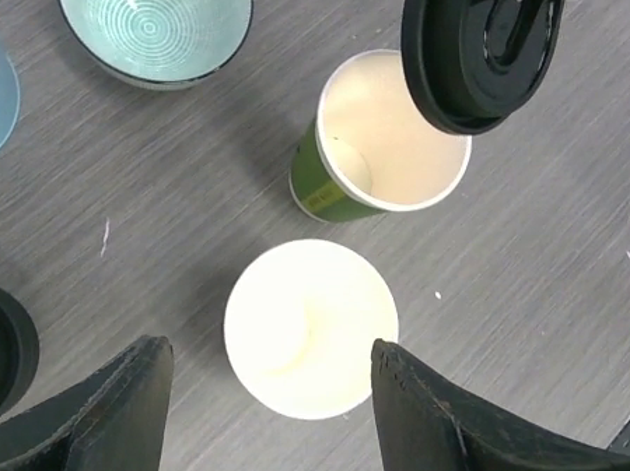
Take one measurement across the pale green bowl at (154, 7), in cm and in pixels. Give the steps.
Real size ≈ 10.7 cm
Edges: (65, 17), (251, 17)
Size in the image = 251 − 65 = 186 px
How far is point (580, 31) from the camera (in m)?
0.468
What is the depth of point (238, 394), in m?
0.367
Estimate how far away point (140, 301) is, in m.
0.356
